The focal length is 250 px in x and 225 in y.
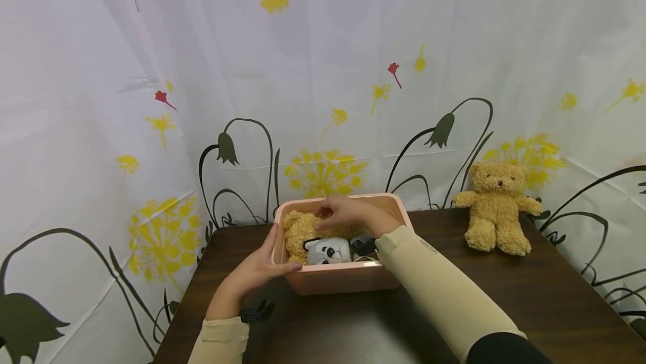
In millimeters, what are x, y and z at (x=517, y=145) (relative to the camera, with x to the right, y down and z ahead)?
(533, -117, 713)

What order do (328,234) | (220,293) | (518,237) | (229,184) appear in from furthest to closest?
(229,184) → (518,237) → (328,234) → (220,293)

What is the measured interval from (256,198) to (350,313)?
46.1 centimetres

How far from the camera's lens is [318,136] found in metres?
0.67

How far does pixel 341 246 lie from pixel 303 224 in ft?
0.42

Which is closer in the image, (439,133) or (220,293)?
(220,293)

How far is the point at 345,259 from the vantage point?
516 mm

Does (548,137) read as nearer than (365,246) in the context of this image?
No

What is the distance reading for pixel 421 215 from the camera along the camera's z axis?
2.804ft

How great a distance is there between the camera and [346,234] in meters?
0.59

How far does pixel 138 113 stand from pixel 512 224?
0.98 m

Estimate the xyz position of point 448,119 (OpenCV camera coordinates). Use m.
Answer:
(0.318, -0.192, 0.676)

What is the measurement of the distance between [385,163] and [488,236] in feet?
1.18

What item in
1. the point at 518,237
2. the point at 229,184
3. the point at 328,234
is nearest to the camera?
the point at 328,234

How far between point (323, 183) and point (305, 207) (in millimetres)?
170

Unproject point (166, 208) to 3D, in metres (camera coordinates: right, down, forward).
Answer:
(-0.410, 0.069, 0.606)

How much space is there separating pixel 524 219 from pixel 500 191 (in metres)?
0.18

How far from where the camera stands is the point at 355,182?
2.541ft

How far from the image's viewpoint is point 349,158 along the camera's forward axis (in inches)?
28.39

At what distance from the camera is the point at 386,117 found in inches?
25.97

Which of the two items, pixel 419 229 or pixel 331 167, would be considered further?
pixel 419 229

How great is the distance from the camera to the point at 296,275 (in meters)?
0.54

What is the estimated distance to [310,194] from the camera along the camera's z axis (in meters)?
0.79
